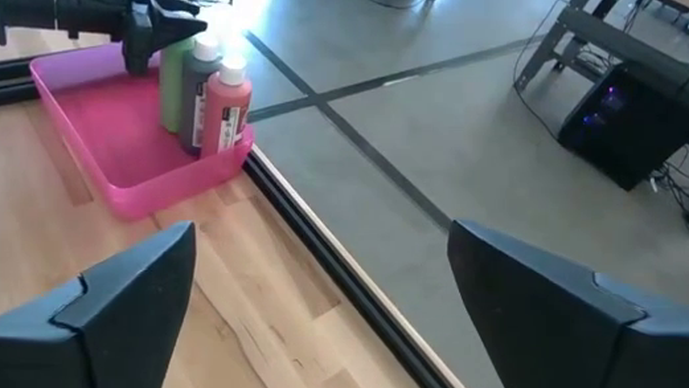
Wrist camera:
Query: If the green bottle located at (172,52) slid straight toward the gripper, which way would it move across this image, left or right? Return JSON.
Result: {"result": "right"}
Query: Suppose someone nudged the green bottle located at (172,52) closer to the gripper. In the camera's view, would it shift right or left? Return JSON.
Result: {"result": "right"}
